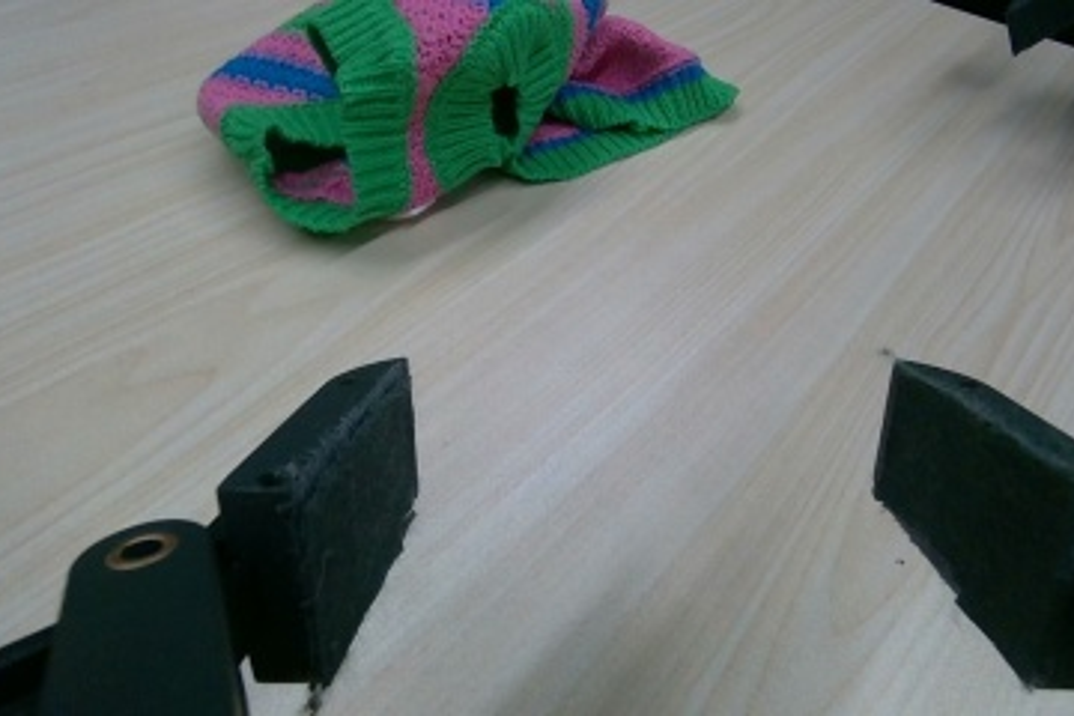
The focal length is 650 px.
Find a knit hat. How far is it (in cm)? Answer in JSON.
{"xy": [395, 96], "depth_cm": 19.5}
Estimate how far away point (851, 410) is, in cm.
18.9
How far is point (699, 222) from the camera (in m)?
0.242
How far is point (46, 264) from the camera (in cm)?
20.7
